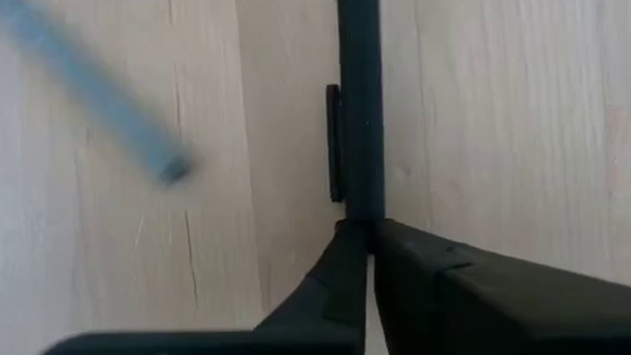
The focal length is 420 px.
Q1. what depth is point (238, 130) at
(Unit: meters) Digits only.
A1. 0.107

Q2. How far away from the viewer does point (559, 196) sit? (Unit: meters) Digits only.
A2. 0.102

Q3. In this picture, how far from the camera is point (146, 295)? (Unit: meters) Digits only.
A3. 0.112

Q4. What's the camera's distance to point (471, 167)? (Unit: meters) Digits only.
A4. 0.103

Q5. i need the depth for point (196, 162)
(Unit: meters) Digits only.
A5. 0.108

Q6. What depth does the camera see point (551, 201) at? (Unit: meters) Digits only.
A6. 0.102

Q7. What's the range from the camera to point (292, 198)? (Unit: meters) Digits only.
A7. 0.107

